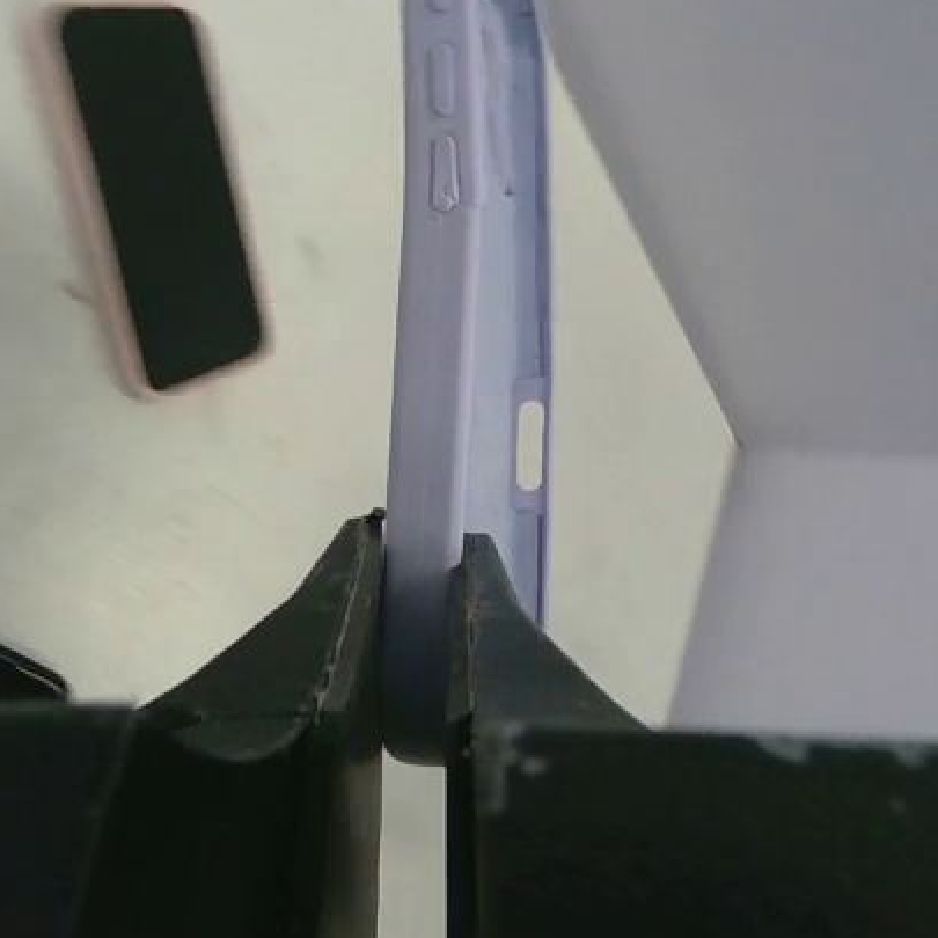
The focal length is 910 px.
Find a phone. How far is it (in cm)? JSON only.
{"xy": [140, 121], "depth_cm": 34.6}
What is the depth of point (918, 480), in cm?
93.3
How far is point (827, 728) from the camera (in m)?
0.85
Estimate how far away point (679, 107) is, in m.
0.64
